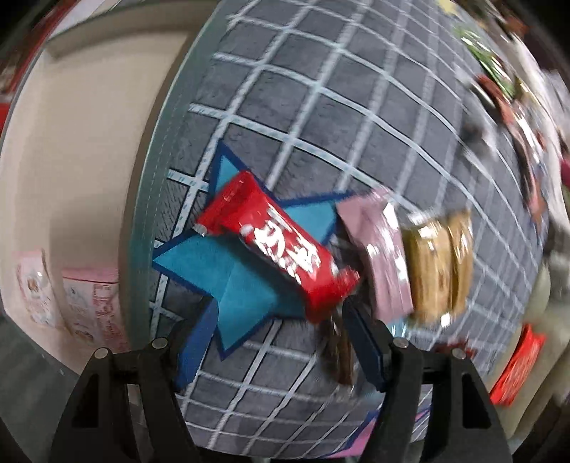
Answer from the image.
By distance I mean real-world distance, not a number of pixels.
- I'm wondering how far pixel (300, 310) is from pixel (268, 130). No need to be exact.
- 11 cm.
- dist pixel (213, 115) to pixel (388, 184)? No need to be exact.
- 11 cm.
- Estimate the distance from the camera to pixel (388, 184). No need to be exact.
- 12 cm.
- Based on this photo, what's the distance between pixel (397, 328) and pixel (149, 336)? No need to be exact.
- 19 cm.
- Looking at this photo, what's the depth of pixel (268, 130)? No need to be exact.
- 11 cm.
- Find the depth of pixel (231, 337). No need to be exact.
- 14 cm.
